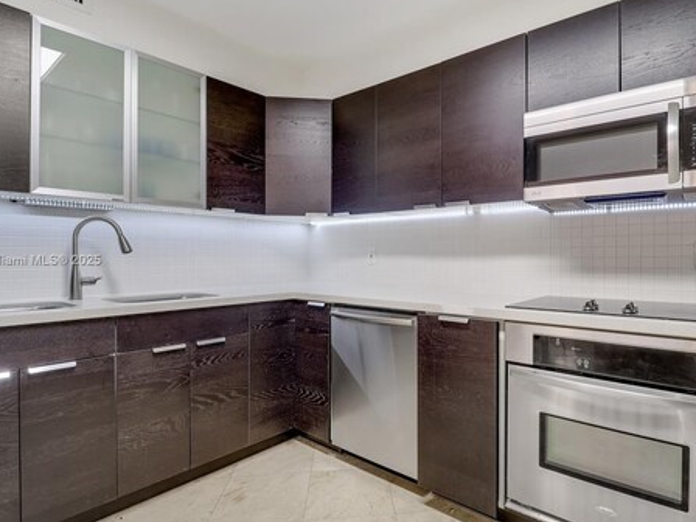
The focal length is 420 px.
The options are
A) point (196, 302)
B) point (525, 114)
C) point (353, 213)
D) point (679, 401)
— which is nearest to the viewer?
point (679, 401)

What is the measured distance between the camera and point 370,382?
7.00 ft

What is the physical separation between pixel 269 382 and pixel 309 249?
119 cm

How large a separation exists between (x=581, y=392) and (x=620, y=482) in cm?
32

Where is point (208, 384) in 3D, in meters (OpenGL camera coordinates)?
(-0.68, -0.62, -2.21)

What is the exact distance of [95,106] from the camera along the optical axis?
2.16 meters

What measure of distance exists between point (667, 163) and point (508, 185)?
2.09 ft

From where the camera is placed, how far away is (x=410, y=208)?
7.58 ft

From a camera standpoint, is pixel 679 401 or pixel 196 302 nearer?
pixel 679 401

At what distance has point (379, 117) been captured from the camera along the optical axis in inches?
96.2

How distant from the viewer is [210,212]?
256cm

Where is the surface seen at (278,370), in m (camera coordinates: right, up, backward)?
(-0.38, -0.63, -2.50)

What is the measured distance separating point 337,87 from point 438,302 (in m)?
1.71

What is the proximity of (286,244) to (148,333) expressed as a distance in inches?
54.7

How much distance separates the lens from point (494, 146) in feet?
6.35

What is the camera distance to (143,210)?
2.52 metres

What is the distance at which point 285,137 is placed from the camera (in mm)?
2779

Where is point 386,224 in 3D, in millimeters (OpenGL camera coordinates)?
(267, 244, -2811)

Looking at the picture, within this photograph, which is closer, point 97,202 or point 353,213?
point 97,202

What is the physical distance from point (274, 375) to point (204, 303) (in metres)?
0.59

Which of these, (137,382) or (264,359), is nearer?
(137,382)

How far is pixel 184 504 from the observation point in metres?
2.00

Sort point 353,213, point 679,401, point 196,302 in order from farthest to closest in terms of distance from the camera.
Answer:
point 353,213
point 196,302
point 679,401
